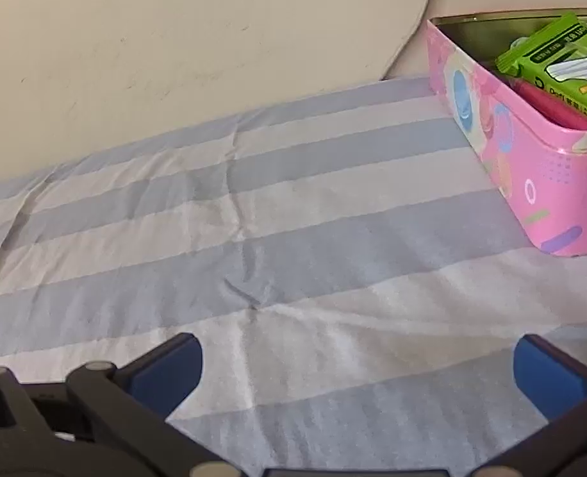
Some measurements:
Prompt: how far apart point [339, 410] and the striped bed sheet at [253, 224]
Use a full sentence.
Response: The direct distance between point [339, 410] and the striped bed sheet at [253, 224] works out to 0.149 meters.

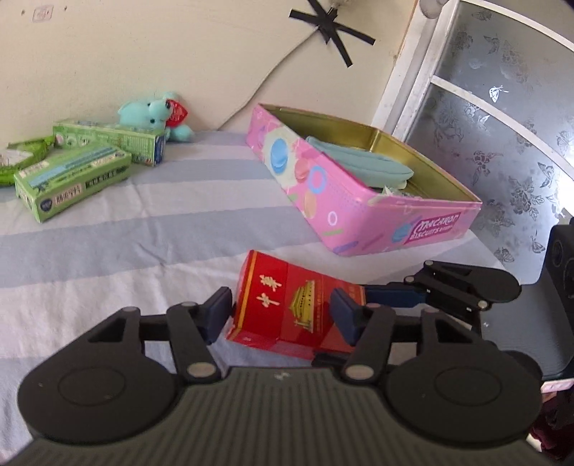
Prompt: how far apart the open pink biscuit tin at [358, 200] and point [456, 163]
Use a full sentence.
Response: The direct distance between the open pink biscuit tin at [358, 200] and point [456, 163] works out to 0.487 meters.

